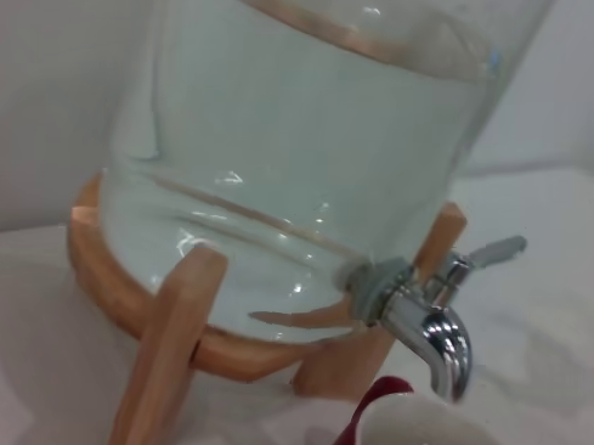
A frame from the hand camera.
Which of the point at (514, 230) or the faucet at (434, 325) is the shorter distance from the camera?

Comparing the point at (514, 230) with the faucet at (434, 325), the nearer to the camera is the faucet at (434, 325).

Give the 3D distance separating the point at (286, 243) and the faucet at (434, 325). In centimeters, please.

A string stretched from the point at (286, 243) to the faucet at (434, 325) would measure 6.7 cm.

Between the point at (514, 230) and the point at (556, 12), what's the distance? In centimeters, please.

The real-world distance between the point at (514, 230) and the point at (556, 12) is approximately 21.1 cm.

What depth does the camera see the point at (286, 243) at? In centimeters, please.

The point at (286, 243) appears at a camera distance of 30.0 cm.

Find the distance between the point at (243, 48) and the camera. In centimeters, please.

The camera is separated from the point at (243, 48) by 25.6 cm.

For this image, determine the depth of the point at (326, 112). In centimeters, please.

The camera sees the point at (326, 112) at a depth of 26.1 cm.

